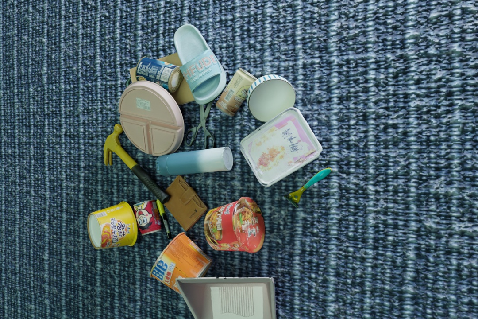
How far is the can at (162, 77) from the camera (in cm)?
112.6
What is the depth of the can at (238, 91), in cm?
105.1
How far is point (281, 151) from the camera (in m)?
0.965
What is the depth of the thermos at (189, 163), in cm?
111.5
